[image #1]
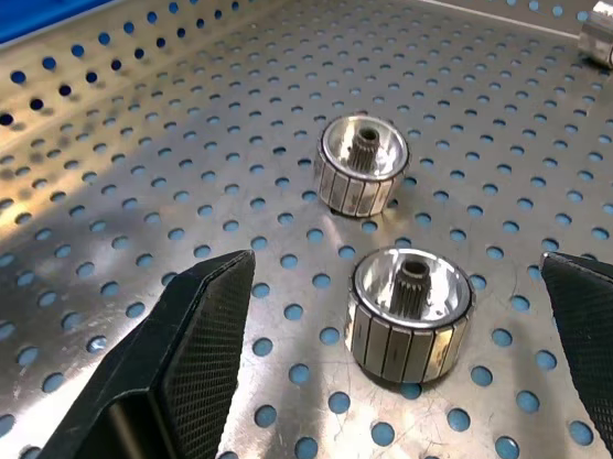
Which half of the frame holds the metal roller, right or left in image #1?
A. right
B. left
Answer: A. right
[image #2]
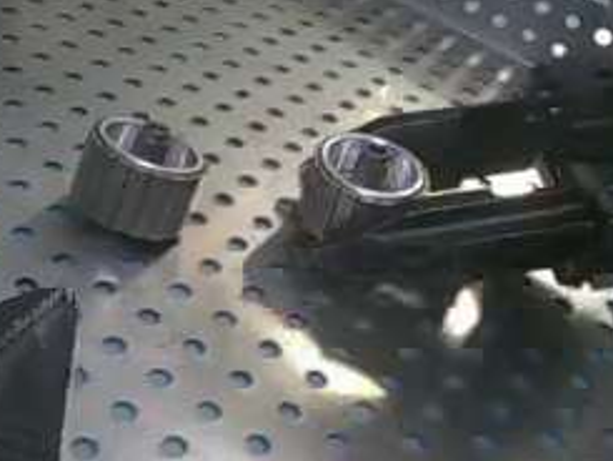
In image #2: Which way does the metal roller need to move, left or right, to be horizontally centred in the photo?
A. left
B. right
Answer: B. right
